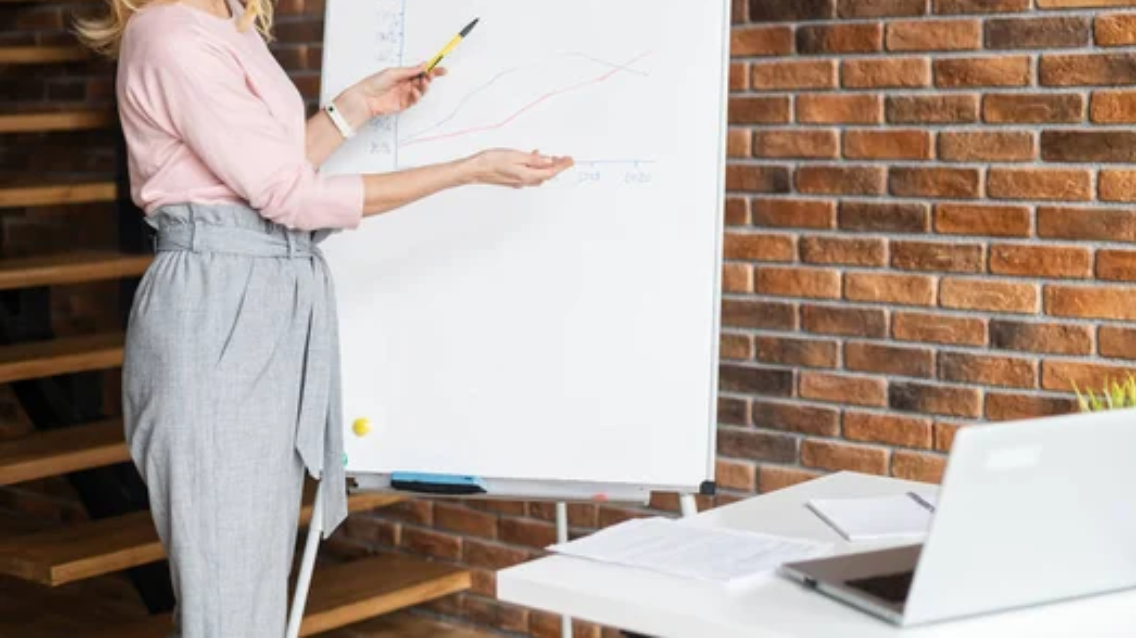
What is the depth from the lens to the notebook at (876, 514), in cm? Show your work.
Edges: (817, 516), (932, 510)
Physical span across the view ~ 14.0 cm
Apparent span = sqrt((932 - 817)**2 + (516 - 510)**2) = 115 px
Focal length ~ 1630 px
Distance = focal length * physical span / apparent span = 1630 * 14.0 / 115 = 198.4 cm
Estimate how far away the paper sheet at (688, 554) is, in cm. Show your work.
Edges: (551, 550), (828, 545)
Physical span across the view ~ 30.9 cm
Apparent span = sqrt((828 - 551)**2 + (550 - 545)**2) = 277 px
Distance = focal length * physical span / apparent span = 1630 * 30.9 / 277 = 181.8 cm
